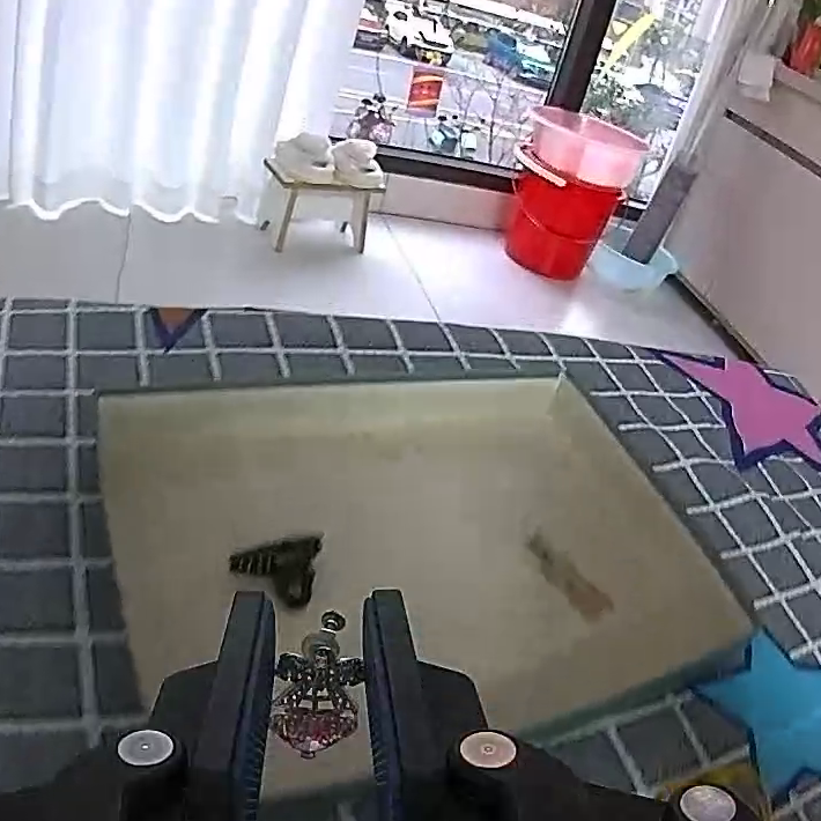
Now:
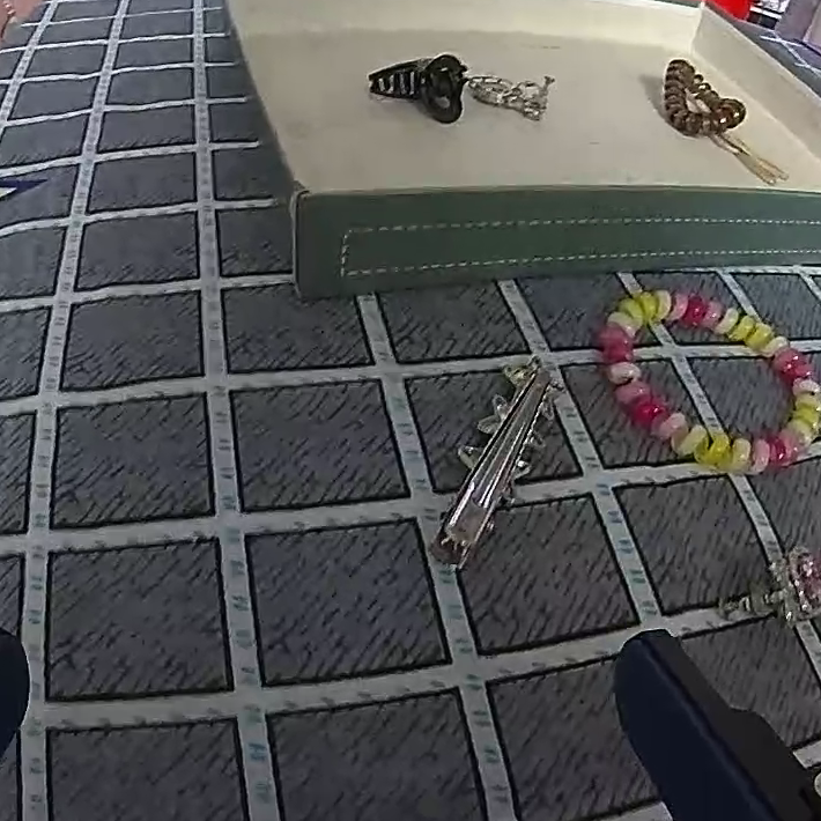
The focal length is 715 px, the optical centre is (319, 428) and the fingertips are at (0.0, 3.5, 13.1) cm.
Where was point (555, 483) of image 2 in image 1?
out of view
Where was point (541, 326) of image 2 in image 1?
out of view
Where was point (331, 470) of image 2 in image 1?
out of view
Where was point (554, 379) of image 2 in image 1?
out of view
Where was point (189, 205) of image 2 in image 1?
[78, 720]
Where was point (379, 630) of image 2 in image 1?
out of view
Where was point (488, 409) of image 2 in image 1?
out of view
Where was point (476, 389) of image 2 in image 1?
out of view
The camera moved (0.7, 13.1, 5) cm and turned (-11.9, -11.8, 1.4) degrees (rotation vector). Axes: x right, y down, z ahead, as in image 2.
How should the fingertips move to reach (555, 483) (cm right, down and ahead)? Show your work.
In image 1: out of view, so can't triangulate
Estimated depth ≈ 16.1 cm
Right of the camera ≈ 5.6 cm
Down from the camera ≈ 1.3 cm
Offset = (right, down, depth) - fingertips = (5.6, 1.3, 16.1) - (0.0, 3.5, 13.1) = (5.6, -2.2, 3.0) cm
If I closed now, would that point be between the fingertips? no
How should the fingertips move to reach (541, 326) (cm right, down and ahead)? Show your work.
In image 1: out of view, so can't triangulate
Estimated depth ≈ 19.2 cm
Right of the camera ≈ 6.2 cm
Down from the camera ≈ -2.9 cm
Offset = (right, down, depth) - fingertips = (6.2, -2.9, 19.2) - (0.0, 3.5, 13.1) = (6.2, -6.4, 6.1) cm
If I closed now, would that point be between the fingertips? no
